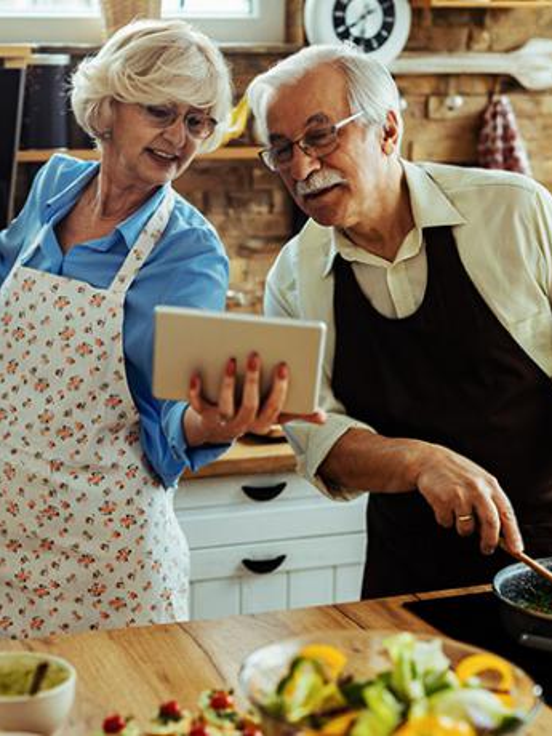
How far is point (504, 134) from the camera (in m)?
3.549
